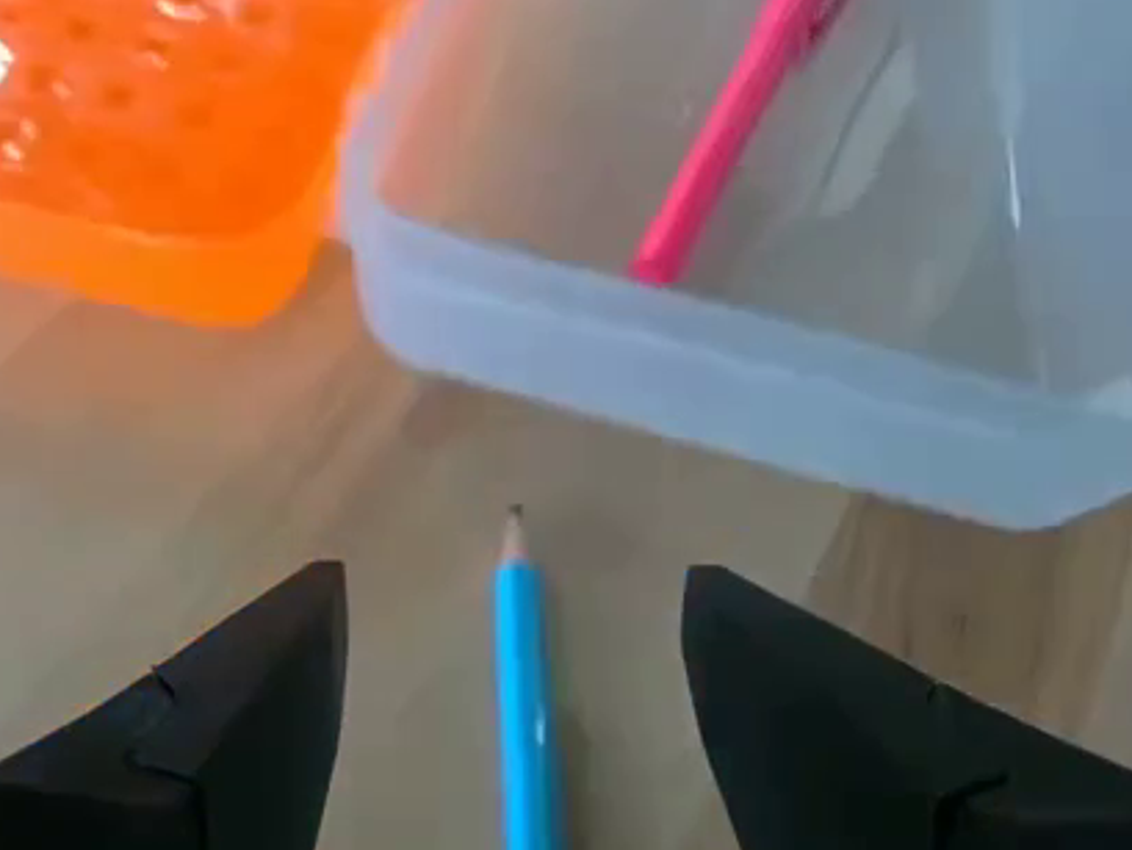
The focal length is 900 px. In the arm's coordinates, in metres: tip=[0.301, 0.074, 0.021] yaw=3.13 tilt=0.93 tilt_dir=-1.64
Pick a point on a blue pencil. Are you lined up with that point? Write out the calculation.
Blue pencil: at (524, 679)
Spot straight below the gripper: (500, 692)
Error right in the picture ≈ 0.003 m
Error up in the picture ≈ 0.001 m
Picture right, in the arm's axes = (cos(yaw), sin(yaw)) = (cos(3.13), sin(3.13)) = (-1.000, 0.012)
Picture up, in the arm's axes = (-sin(yaw), cos(yaw)) = (-0.012, -1.000)
Move = error right * picture right + error up * picture up = 0.003 * (-1.000, 0.012) + 0.001 * (-0.012, -1.000) = (-0.003, -0.001) m
Target = tip + move = (0.301, 0.074) + (-0.003, -0.001) = (0.298, 0.073) m
Distance to move = sqrt((-0.003)^2 + (-0.001)^2) = 0.003 m
Lined up (within 0.02 m)? 0.003 < 0.02, so yes
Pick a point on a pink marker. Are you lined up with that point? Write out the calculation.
Pink marker: at (665, 250)
Spot straight below the gripper: (500, 692)
Error right in the picture ≈ 0.033 m
Error up in the picture ≈ 0.084 m
Picture right, in the arm's axes = (cos(yaw), sin(yaw)) = (cos(3.13), sin(3.13)) = (-1.000, 0.012)
Picture up, in the arm's axes = (-sin(yaw), cos(yaw)) = (-0.012, -1.000)
Move = error right * picture right + error up * picture up = 0.033 * (-1.000, 0.012) + 0.084 * (-0.012, -1.000) = (-0.034, -0.084) m
Target = tip + move = (0.301, 0.074) + (-0.034, -0.084) = (0.267, -0.010) m
Distance to move = sqrt((-0.034)^2 + (-0.084)^2) = 0.091 m
Lined up (within 0.02 m)? 0.091 >= 0.02, so no
